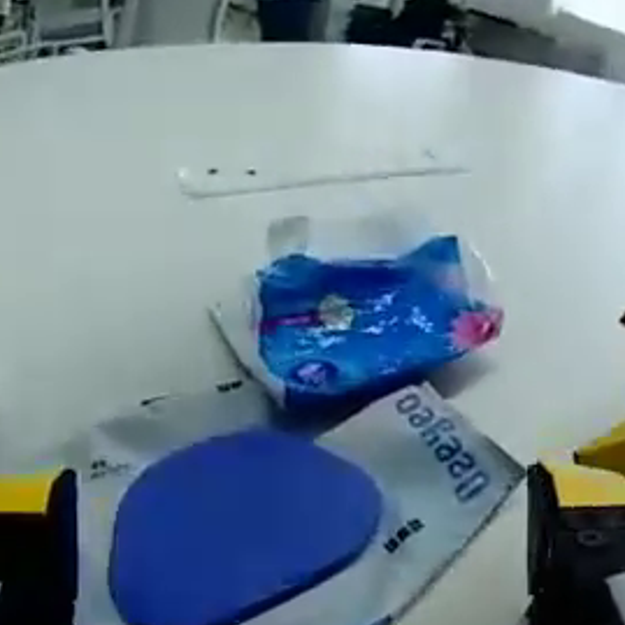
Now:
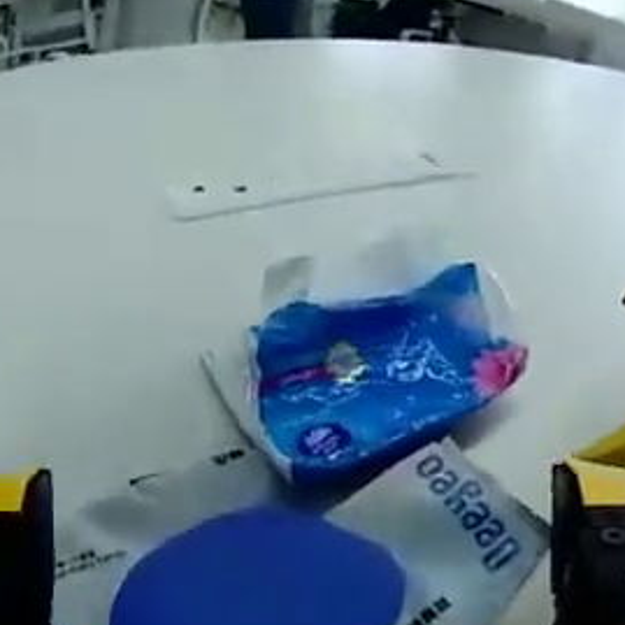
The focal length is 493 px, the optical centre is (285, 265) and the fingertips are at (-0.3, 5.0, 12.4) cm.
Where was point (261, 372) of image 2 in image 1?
[263, 311]
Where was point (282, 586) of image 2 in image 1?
[271, 497]
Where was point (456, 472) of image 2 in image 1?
[432, 410]
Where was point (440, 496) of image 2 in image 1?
[417, 428]
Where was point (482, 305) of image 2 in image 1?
[462, 273]
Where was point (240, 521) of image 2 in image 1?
[237, 440]
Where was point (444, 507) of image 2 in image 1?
[420, 439]
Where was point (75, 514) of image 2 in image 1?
[91, 427]
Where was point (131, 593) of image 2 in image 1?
[136, 500]
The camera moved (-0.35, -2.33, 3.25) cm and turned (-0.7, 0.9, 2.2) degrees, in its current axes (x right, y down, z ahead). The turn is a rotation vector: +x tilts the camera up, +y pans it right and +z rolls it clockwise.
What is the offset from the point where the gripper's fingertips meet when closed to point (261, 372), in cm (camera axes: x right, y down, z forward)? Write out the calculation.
In image 1: (263, 311)
Lens distortion: small
Corrected for the turn = (263, 311) rotated by (0.7, -0.9, -2.2) degrees = (257, 306)
Shift in y = 306 - 372 = -66 px
Pixels from centre = 306 - 265 = 41 px
Depth = (focal length · move down - pixels from centre · move ahead) / shift = (493 · (-2.33) - 41 · 3.25) / (-66) = (-1148.69 - 133.25) / (-66) = -1281.94 / (-66) = 19.4 cm
Right of the camera = (x - centre x) · depth / focal length = (261 - 285) · 19.4 / 493 = -0.9 cm
Down from the camera = (y - centre y) · depth / focal length = (372 - 265) · 19.4 / 493 = 4.2 cm
From the fingertips = (right, down, depth) - fingertips = (-0.9, 4.2, 19.4) - (-0.3, 5.0, 12.4) = (-0.6, -0.8, 7.0) cm
Between the fingers? no
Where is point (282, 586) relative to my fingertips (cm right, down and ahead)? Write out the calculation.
In image 1: (271, 497)
Lens distortion: too large to triangulate
Estimated depth ≈ 14.5 cm
Right of the camera ≈ -0.1 cm
Down from the camera ≈ 11.2 cm
From the fingertips = (right, down, depth) - fingertips = (-0.1, 11.2, 14.5) - (-0.3, 5.0, 12.4) = (0.2, 6.2, 2.1) cm
Between the fingers? no
